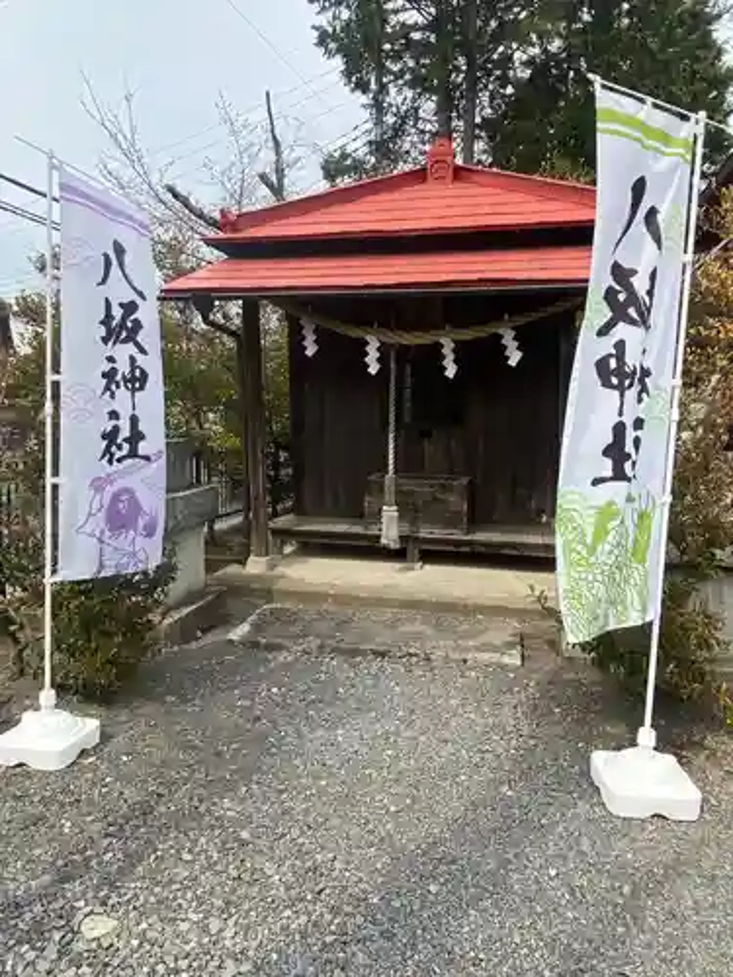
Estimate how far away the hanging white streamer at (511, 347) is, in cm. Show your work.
Opposite edges: (504, 328), (516, 366)
Physical span: about 35.6 cm
Span in the image = sqrt((516 - 504)^2 + (366 - 328)^2) = 40 px
Focal length: about 750 px
Depth = focal length * physical span / span in the image = 750 * 35.6 / 40 = 667.5 cm
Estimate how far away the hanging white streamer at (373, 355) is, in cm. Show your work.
Opposite edges: (372, 336), (371, 375)
Physical span: about 36.7 cm
Span in the image = sqrt((372 - 371)^2 + (375 - 336)^2) = 39 px
Depth = focal length * physical span / span in the image = 750 * 36.7 / 39 = 705.8 cm
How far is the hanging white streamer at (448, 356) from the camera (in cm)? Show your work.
Opposite edges: (446, 337), (450, 380)
Physical span: about 39.5 cm
Span in the image = sqrt((450 - 446)^2 + (380 - 337)^2) = 43 px
Depth = focal length * physical span / span in the image = 750 * 39.5 / 43 = 689.0 cm
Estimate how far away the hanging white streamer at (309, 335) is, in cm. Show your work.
Opposite edges: (305, 317), (310, 357)
Physical span: about 40.0 cm
Span in the image = sqrt((310 - 305)^2 + (357 - 317)^2) = 40 px
Depth = focal length * physical span / span in the image = 750 * 40.0 / 40 = 750.0 cm
